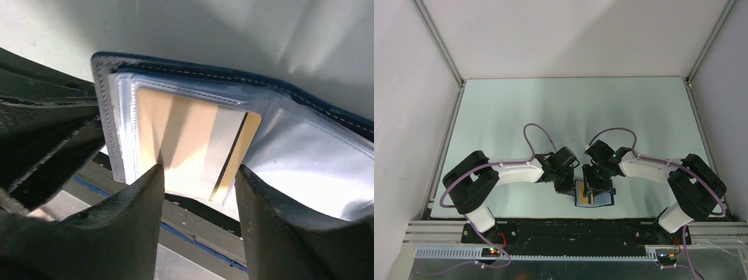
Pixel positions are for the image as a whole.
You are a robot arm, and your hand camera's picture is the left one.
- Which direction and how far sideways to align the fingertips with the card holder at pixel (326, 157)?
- Estimate: 57 mm right.
